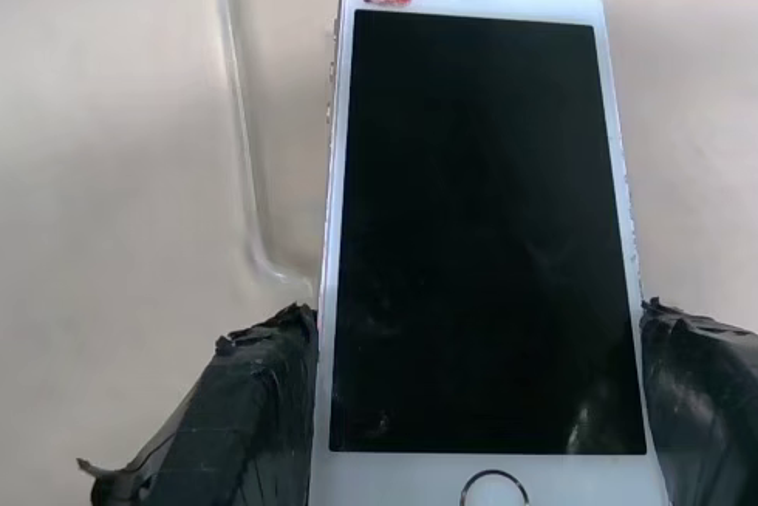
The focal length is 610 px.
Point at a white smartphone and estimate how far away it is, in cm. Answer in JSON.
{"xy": [483, 438], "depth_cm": 9.4}
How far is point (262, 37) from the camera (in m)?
0.162
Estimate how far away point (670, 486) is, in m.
0.090
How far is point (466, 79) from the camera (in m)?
0.120
